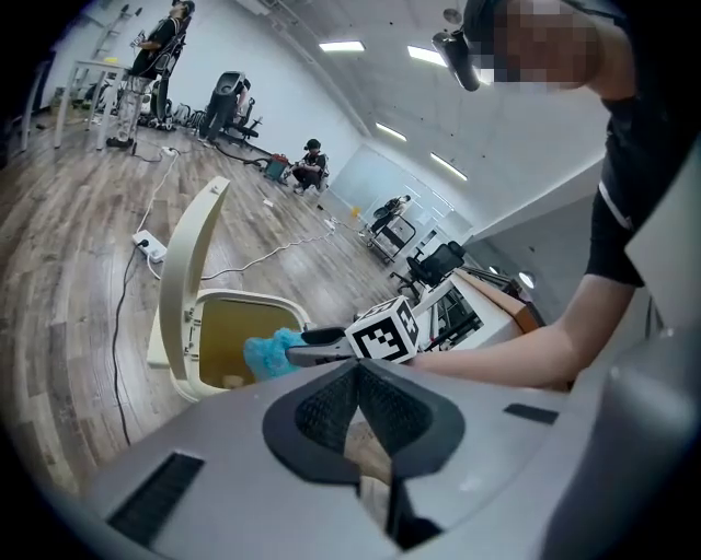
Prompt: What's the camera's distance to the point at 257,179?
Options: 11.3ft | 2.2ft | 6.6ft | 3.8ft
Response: 6.6ft

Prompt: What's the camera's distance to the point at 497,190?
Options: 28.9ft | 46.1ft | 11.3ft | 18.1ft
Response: 11.3ft

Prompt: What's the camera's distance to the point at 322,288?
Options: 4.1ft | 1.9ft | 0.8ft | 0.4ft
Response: 4.1ft

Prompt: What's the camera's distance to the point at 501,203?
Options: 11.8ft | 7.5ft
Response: 11.8ft

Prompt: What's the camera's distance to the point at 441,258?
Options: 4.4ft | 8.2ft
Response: 8.2ft

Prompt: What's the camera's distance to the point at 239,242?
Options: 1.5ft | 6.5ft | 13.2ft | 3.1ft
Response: 3.1ft

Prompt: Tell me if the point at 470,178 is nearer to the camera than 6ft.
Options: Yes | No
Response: No

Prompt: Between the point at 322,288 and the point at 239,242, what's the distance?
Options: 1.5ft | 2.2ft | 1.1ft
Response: 2.2ft

